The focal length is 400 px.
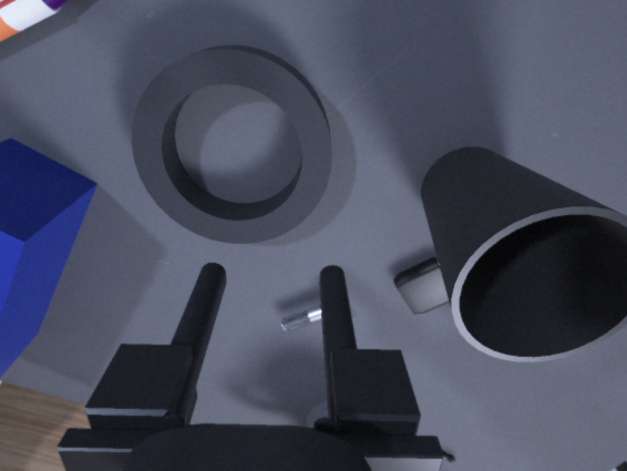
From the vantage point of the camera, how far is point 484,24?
8.03 inches

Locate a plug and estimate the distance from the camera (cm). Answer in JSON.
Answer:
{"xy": [422, 286], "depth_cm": 27.1}

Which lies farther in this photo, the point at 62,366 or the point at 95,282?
the point at 62,366

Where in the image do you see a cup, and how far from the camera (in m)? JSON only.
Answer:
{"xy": [535, 266], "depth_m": 0.209}

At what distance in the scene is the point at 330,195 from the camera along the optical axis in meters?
0.251

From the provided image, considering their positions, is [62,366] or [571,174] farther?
[62,366]

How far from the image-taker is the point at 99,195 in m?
0.251

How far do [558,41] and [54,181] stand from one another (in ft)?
0.931

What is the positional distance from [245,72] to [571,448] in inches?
16.51

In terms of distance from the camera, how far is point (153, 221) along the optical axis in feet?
0.854

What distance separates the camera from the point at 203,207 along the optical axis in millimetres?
233

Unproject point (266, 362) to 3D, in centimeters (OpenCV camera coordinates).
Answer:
(-3.9, 10.3, 32.5)

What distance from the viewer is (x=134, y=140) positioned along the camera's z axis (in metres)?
0.209

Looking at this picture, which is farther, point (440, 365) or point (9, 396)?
point (9, 396)

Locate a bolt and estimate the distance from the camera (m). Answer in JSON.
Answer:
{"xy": [301, 318], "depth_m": 0.284}

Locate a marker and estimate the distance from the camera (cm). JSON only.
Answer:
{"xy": [12, 13], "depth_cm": 18.7}

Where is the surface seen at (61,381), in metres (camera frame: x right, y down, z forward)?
(-0.217, 0.126, 0.339)

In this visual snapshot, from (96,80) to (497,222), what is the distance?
0.706ft

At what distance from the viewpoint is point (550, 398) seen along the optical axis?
34.1 centimetres

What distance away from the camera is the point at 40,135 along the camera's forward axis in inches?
9.14

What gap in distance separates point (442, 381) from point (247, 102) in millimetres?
264

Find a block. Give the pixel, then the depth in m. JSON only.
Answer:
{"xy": [2, 259], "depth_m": 0.189}
